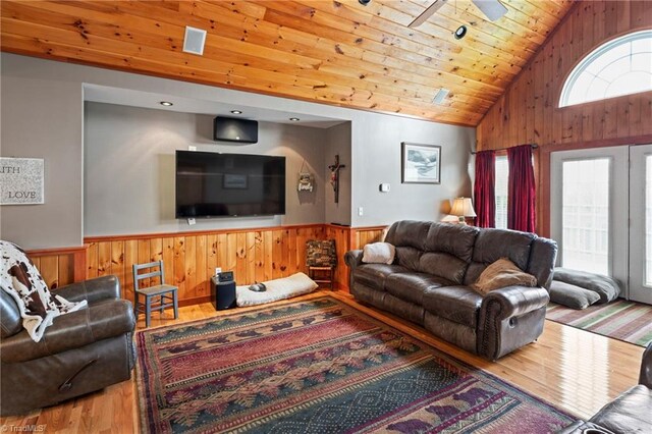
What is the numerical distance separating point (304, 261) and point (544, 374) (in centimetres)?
341

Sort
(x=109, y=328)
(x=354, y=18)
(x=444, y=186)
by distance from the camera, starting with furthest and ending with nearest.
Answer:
(x=444, y=186), (x=354, y=18), (x=109, y=328)

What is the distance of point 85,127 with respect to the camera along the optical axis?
371 cm

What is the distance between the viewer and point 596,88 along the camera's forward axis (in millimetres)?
4602

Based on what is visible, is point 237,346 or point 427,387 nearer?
point 427,387

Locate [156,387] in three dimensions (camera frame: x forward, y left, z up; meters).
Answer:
(2.44, 1.26, -1.27)

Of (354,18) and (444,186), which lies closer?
(354,18)

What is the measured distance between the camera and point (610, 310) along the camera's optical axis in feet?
13.1

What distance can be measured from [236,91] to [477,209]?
459 cm

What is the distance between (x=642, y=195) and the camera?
164 inches

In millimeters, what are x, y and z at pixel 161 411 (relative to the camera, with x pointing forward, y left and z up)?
(2178, 1096, -1293)

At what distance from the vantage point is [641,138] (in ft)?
13.6

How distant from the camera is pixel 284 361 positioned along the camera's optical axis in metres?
2.82

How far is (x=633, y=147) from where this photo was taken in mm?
4215

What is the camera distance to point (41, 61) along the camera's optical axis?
2947 millimetres

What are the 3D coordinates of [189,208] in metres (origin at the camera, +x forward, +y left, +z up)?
(4.22, 1.76, 0.11)

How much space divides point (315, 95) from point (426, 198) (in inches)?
102

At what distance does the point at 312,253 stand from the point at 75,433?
341cm

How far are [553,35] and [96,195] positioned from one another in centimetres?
668

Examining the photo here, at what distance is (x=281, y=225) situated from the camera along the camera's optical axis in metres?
5.04

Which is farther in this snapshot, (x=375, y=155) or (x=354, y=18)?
(x=375, y=155)

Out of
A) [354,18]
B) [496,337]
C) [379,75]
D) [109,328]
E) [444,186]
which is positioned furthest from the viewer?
[444,186]

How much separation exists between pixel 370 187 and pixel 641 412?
12.5 feet
